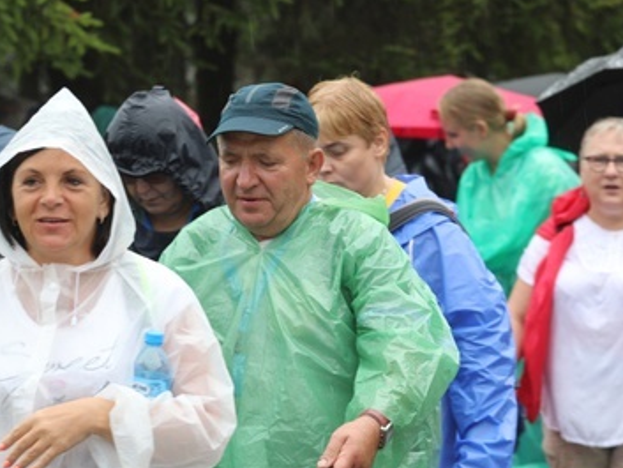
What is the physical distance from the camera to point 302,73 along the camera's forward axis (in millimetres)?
28207

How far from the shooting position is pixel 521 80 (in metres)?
26.0

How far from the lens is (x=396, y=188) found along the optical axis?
11.6 metres

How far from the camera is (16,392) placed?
782 cm

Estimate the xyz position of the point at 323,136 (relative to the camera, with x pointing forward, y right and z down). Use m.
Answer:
(11.44, 0.04, -0.29)

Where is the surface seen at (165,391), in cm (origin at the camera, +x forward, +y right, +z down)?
(792, -30, 32)

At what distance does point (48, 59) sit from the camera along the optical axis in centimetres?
2249

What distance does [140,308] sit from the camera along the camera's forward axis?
804 centimetres

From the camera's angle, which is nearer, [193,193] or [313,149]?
[313,149]

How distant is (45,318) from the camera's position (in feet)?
26.3

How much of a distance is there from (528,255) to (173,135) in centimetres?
241

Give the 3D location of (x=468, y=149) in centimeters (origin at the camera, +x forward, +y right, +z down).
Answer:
(1690, 69, -37)

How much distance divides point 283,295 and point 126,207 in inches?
37.4

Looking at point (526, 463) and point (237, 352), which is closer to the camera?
point (237, 352)

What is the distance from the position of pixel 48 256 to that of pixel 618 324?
5.74 metres

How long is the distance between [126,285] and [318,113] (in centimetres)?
342

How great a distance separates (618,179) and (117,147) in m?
2.19

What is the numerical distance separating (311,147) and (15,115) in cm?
1478

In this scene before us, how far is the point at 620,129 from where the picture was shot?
1379cm

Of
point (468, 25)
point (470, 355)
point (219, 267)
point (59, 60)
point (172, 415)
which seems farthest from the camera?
point (468, 25)

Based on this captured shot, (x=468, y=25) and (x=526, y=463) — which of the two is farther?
(x=468, y=25)

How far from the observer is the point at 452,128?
55.3 feet

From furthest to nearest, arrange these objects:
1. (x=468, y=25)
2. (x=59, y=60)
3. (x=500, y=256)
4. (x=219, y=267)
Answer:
(x=468, y=25)
(x=59, y=60)
(x=500, y=256)
(x=219, y=267)
